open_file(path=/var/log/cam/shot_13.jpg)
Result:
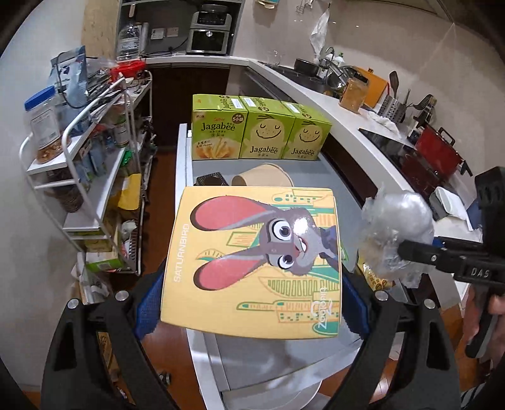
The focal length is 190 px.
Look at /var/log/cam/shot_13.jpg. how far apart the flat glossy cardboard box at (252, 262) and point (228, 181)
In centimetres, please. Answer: Roughly 28.7 centimeters.
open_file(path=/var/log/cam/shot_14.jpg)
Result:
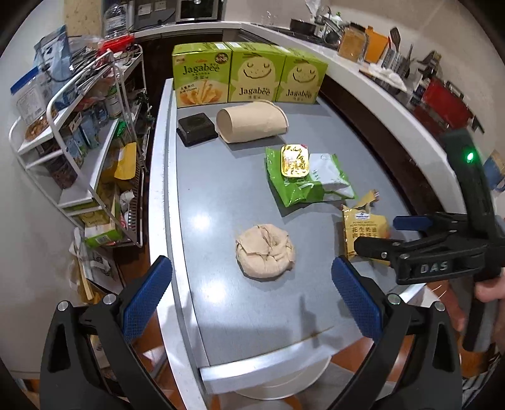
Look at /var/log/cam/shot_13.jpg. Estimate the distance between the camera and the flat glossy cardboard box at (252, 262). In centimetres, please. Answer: The camera is 8.1 centimeters from the flat glossy cardboard box at (252, 262).
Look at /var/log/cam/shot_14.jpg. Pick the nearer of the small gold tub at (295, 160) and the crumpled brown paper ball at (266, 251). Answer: The crumpled brown paper ball is closer.
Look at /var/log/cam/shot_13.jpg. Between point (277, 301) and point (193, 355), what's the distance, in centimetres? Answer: Close to 15.8 centimeters.
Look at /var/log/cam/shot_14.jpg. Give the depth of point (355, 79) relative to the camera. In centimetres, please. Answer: Approximately 27.2 centimeters.
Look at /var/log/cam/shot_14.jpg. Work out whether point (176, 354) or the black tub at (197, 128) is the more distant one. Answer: The black tub at (197, 128) is further away.
